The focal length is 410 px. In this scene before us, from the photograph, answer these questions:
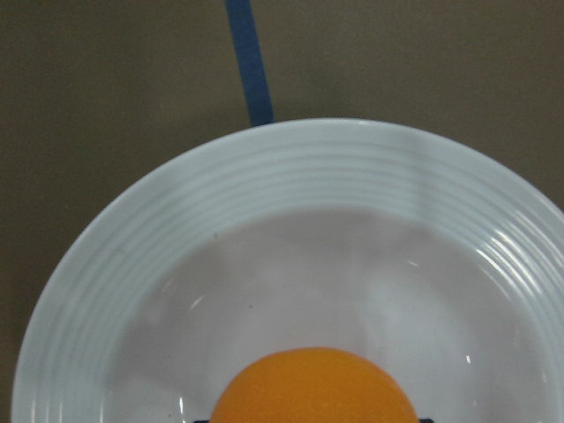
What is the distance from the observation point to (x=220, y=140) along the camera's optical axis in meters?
0.134

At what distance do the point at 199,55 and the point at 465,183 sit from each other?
0.369 feet

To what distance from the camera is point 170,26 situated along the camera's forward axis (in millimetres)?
165

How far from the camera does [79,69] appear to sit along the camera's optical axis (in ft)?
0.545

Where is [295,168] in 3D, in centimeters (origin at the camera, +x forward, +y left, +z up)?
(13.7, -0.5, 1.5)

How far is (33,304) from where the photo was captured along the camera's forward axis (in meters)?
0.174

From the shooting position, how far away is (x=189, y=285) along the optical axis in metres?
0.150

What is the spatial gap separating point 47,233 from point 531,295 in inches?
7.37

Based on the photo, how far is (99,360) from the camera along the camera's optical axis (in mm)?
145

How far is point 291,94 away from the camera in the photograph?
0.166 meters

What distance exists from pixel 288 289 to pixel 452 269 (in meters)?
0.061

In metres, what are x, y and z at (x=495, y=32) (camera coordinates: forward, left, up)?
(0.164, -0.086, 0.073)

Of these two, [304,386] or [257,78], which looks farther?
[257,78]

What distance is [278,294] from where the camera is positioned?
0.529 feet

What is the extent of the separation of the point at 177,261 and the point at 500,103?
141 millimetres

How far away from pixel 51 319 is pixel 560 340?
174 mm

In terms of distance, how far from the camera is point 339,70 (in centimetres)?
16.6

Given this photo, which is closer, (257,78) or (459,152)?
(459,152)

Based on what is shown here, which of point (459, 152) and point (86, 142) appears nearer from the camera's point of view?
point (459, 152)

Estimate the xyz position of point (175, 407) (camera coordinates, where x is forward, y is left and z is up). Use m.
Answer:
(0.160, 0.041, -0.076)

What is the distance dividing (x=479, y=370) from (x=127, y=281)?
13.6 cm
